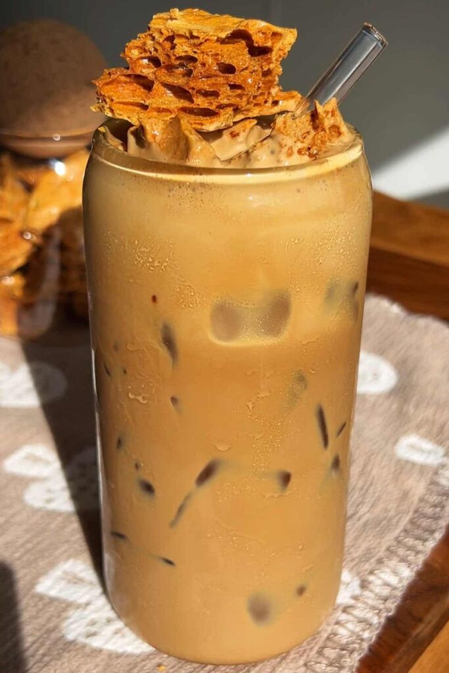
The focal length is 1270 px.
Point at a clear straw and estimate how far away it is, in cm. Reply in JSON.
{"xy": [345, 68], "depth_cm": 32.7}
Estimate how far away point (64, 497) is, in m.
0.42
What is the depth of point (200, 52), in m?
0.30
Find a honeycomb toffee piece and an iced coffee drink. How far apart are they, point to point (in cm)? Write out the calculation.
Honeycomb toffee piece: pixel (198, 70), depth ≈ 30.6 cm
Iced coffee drink: pixel (221, 340), depth ≈ 31.6 cm
Difference in the image plane ≈ 6.5 cm
Depth difference = 31.6 - 30.6 = 1.0 cm
Distance = √(difference in the image plane² + depth difference²) = √(6.5² + 1.0²) = 6.6 cm
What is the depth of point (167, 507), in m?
0.34
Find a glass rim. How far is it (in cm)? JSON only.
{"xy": [211, 173], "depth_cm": 30.1}
